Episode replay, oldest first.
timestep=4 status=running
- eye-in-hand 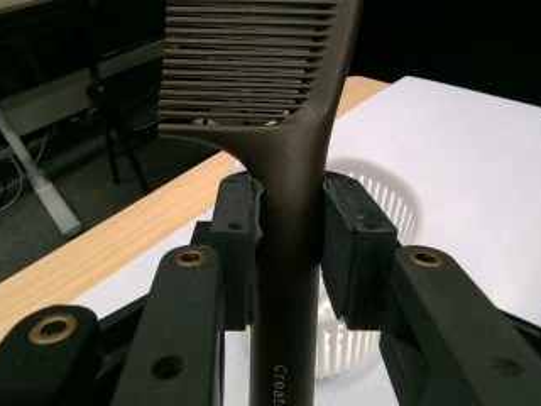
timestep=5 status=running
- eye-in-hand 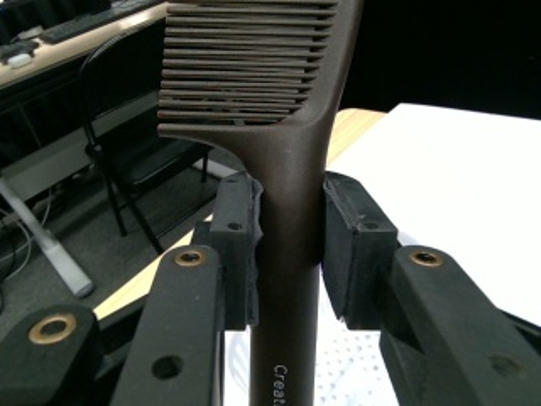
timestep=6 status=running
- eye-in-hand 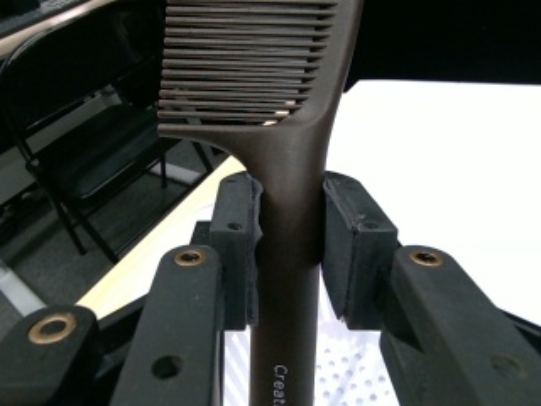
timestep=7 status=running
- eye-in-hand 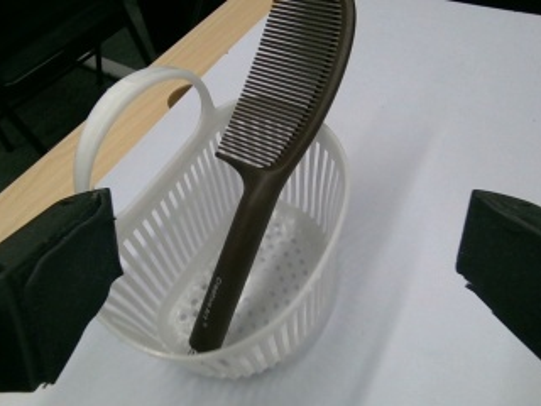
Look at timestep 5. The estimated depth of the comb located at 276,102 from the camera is 9.9 centimetres.
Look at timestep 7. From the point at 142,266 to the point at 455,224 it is 21.0 centimetres.
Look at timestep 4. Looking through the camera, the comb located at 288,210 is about 9.7 centimetres away.
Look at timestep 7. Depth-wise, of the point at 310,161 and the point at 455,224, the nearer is the point at 310,161.
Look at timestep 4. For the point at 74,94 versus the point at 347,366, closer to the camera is the point at 347,366.
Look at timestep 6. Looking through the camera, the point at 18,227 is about 162.7 centimetres away.
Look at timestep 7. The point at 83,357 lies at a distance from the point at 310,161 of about 18.4 centimetres.
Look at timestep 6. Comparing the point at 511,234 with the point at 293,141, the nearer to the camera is the point at 293,141.
